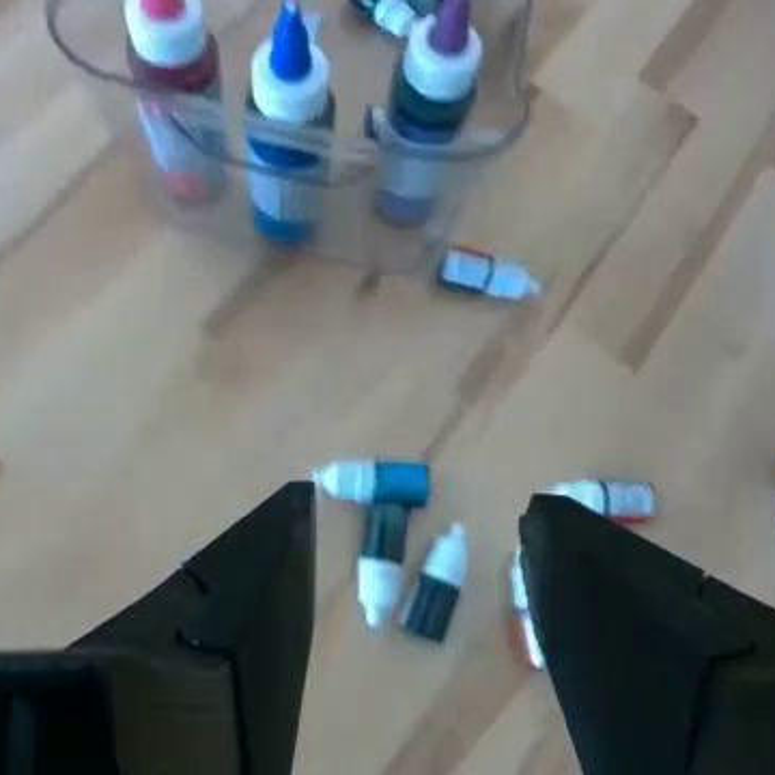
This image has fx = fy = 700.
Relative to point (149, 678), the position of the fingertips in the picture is higher.
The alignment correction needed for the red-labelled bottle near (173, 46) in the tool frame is 0.079 metres left and 0.088 metres up.
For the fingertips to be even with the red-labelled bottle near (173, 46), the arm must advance 0.179 metres.
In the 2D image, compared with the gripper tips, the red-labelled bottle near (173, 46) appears higher.
